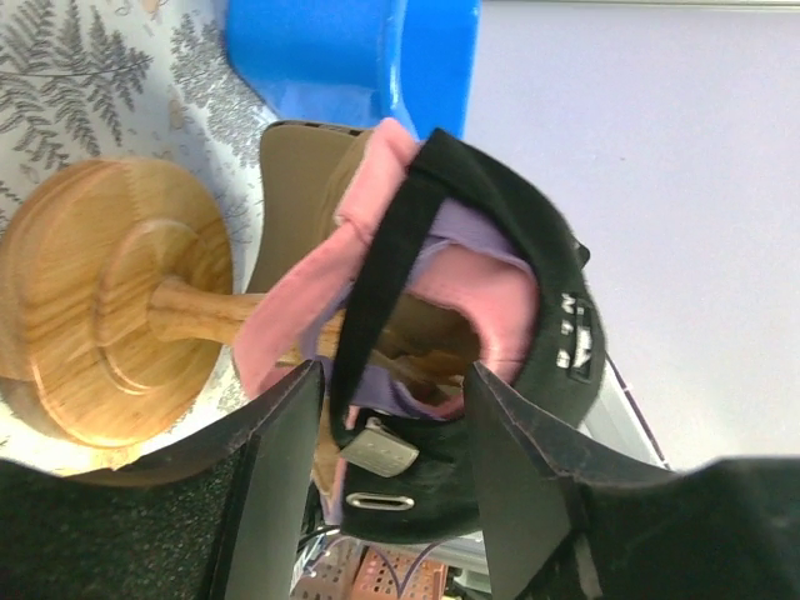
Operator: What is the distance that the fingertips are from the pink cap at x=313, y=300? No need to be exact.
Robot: 4 centimetres
